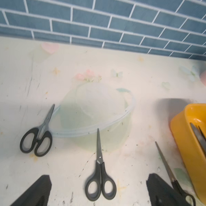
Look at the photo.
Q: distance from fingertips to the storage box at (187, 151)?
A. 295 mm B. 619 mm
A: A
